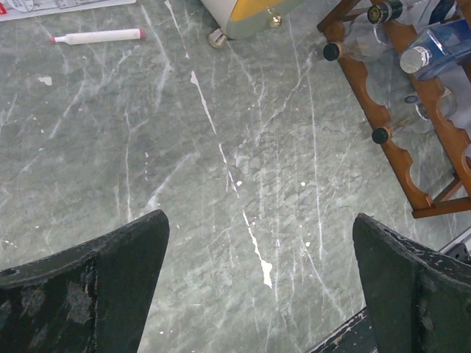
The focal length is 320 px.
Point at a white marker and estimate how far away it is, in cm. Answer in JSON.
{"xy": [122, 34], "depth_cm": 41.2}
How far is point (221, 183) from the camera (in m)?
0.440
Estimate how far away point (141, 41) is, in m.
0.430
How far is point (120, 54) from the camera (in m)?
0.411
